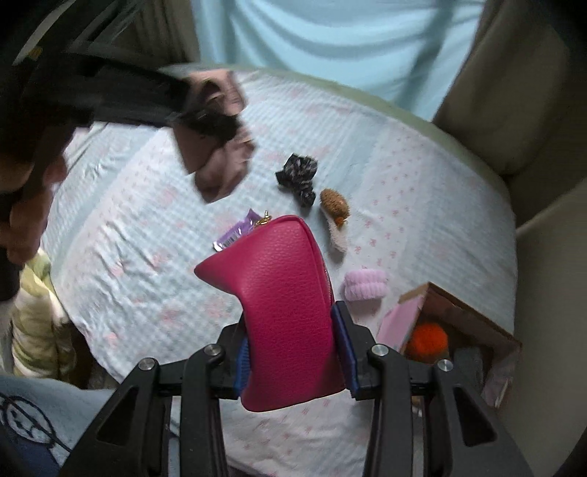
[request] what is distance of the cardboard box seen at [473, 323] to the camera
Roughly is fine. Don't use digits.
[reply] thirty-three centimetres
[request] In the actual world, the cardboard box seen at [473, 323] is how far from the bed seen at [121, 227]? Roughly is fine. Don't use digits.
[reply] eighty-four centimetres
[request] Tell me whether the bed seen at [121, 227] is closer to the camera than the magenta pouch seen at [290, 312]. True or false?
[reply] false
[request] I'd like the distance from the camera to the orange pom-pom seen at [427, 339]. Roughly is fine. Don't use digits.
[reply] thirty-four centimetres
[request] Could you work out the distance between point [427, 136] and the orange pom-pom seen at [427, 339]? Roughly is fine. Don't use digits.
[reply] sixty-five centimetres
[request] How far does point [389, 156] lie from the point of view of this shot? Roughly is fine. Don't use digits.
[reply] fifty-five centimetres
